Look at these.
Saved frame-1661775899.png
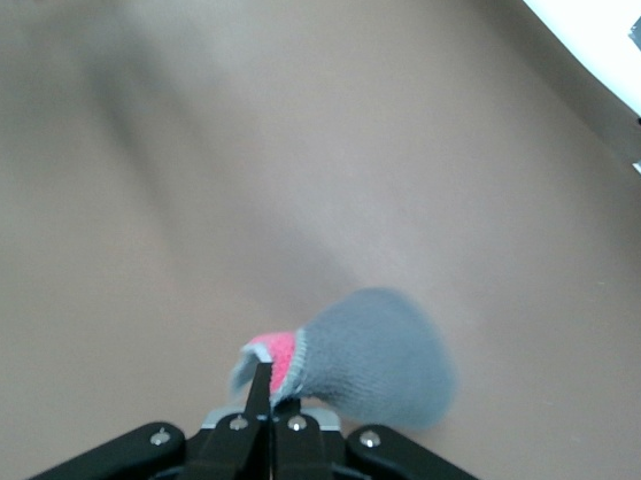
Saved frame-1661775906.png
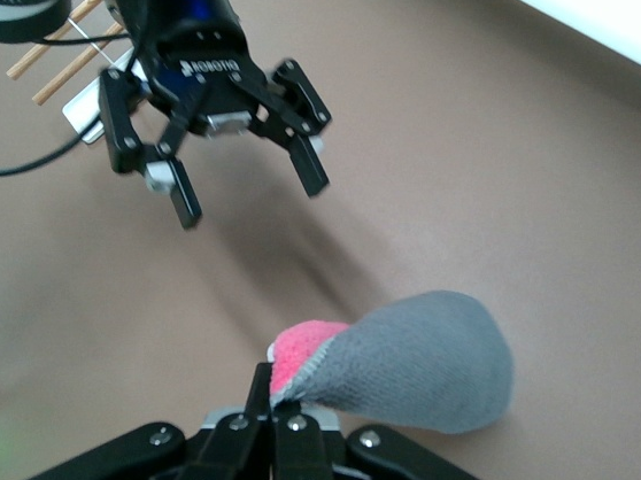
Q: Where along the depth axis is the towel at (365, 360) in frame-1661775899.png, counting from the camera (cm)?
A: Maybe 17.4 cm.
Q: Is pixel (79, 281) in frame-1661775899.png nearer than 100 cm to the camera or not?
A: Yes.
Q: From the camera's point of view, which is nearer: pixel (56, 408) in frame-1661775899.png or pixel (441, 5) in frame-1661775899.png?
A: Closer: pixel (56, 408) in frame-1661775899.png
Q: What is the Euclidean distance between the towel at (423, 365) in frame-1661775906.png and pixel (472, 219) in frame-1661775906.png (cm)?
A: It comes to 37.6 cm.
